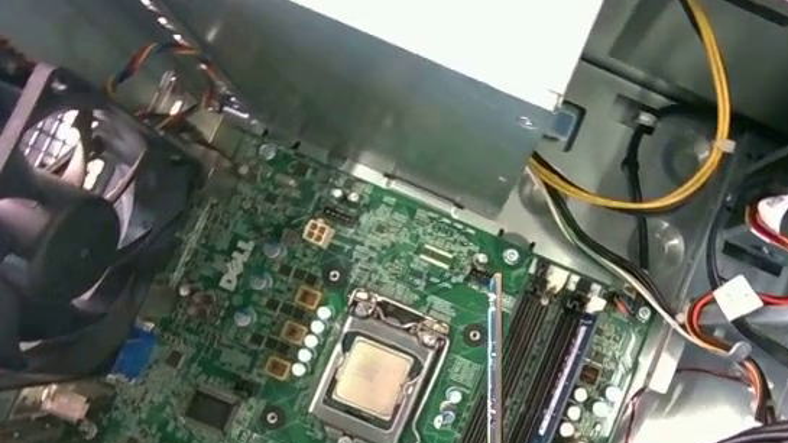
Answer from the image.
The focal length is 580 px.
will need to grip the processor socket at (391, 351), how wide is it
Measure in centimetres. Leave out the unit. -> 4.9
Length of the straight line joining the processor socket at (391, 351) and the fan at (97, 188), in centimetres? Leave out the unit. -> 13.9
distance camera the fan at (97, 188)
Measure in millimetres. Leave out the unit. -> 188
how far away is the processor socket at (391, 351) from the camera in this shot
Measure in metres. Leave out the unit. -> 0.277
